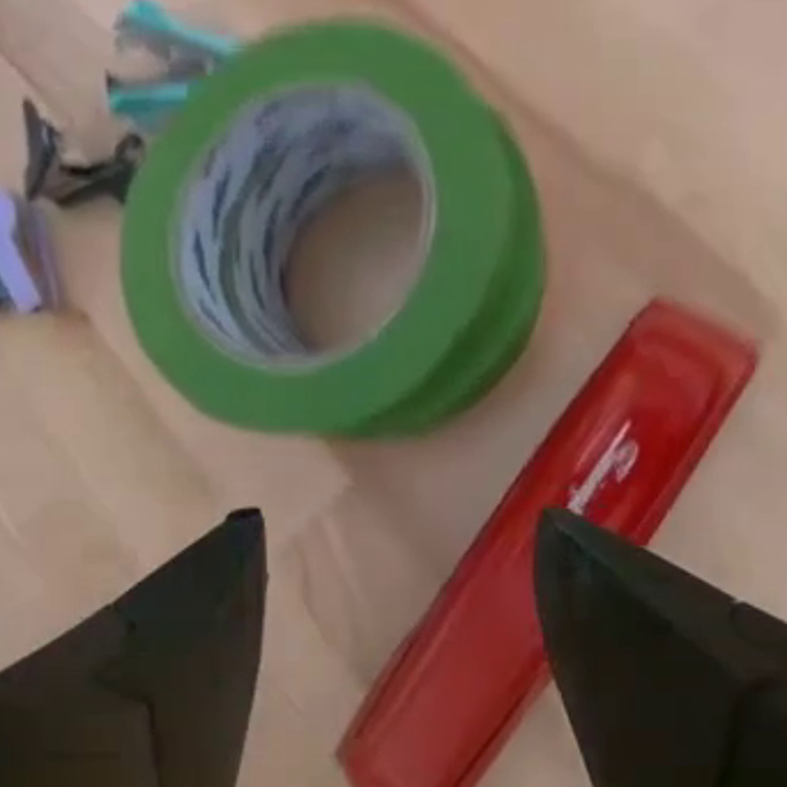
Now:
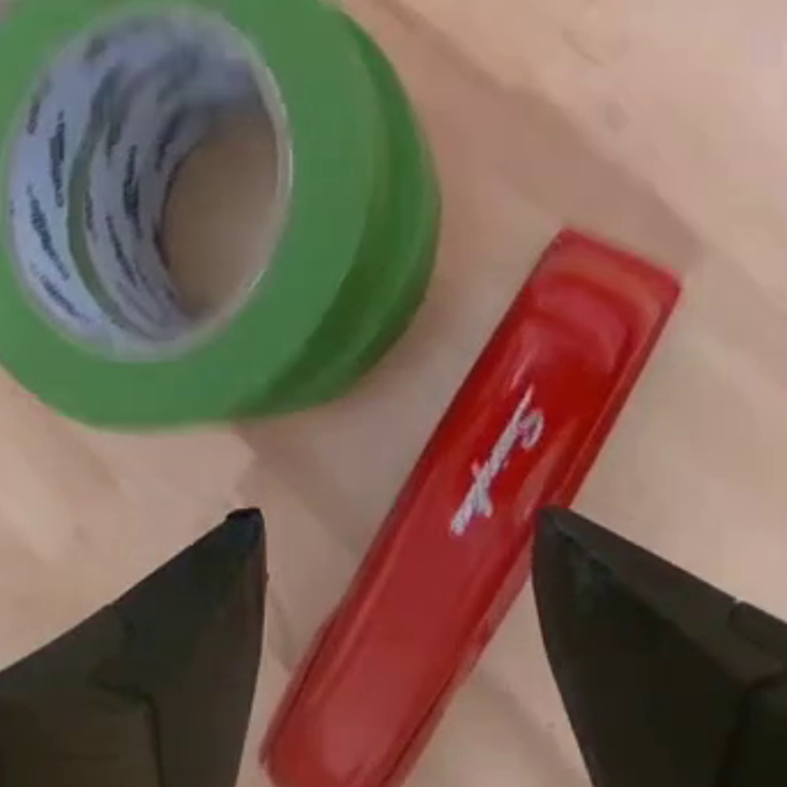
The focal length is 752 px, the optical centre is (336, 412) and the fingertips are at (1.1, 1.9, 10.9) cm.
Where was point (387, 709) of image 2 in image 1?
[462, 719]
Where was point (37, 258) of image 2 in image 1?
[195, 281]
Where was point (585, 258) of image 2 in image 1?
[677, 321]
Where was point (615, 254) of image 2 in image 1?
[703, 319]
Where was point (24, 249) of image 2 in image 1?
[185, 271]
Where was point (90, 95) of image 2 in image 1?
[255, 150]
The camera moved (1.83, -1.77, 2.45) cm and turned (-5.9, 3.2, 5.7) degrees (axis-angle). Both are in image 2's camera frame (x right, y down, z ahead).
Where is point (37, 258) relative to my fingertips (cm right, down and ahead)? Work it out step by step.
Same point in image 1: (195, 281)
Lens distortion: small
Corrected for the turn = (195, 281) rotated by (5.9, -3.2, -5.7) degrees = (131, 215)
Shift in x = 131 - 37 = 94 px
Pixels from centre = 131 - 336 = -205 px
Depth = (focal length * move right - pixels from centre * move ahead) / shift = (752 * 1.83 - (-205) * 2.45) / 94 = (1376.16 - (-502.25)) / 94 = 1878.41 / 94 = 20.0 cm
Right of the camera = (x - centre x) * depth / focal length = (37 - 336) * 20.0 / 752 = -8.0 cm
Down from the camera = (y - centre y) * depth / focal length = (258 - 412) * 20.0 / 752 = -4.1 cm
Offset = (right, down, depth) - fingertips = (-8.0, -4.1, 20.0) - (1.1, 1.9, 10.9) = (-9.1, -6.0, 9.1) cm
Would the fingertips close on that exact spot? no
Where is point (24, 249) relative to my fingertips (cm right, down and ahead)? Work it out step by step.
Same point in image 1: (185, 271)
Lens distortion: small
Corrected for the turn = (185, 271) rotated by (5.9, -3.2, -5.7) degrees = (119, 205)
Shift in x = 119 - 24 = 95 px
Pixels from centre = 119 - 336 = -217 px
Depth = (focal length * move right - pixels from centre * move ahead) / shift = (752 * 1.83 - (-217) * 2.45) / 95 = (1376.16 - (-531.65)) / 95 = 1907.81 / 95 = 20.1 cm
Right of the camera = (x - centre x) * depth / focal length = (24 - 336) * 20.1 / 752 = -8.3 cm
Down from the camera = (y - centre y) * depth / focal length = (249 - 412) * 20.1 / 752 = -4.4 cm
Offset = (right, down, depth) - fingertips = (-8.3, -4.4, 20.1) - (1.1, 1.9, 10.9) = (-9.4, -6.3, 9.2) cm
Would the fingertips close on that exact spot? no
